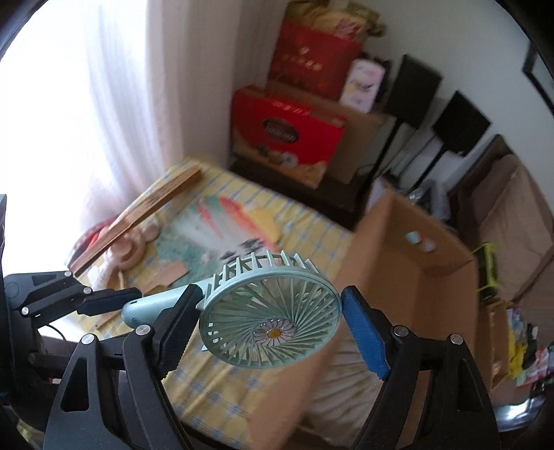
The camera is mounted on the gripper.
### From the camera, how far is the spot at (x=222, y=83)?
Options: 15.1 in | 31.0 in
15.1 in

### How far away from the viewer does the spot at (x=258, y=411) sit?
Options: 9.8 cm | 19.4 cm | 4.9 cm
19.4 cm

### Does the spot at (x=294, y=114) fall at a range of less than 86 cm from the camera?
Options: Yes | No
Yes

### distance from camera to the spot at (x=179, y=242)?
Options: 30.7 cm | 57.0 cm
30.7 cm

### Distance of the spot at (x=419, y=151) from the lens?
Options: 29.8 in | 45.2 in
29.8 in

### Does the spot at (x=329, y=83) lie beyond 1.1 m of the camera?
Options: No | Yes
No

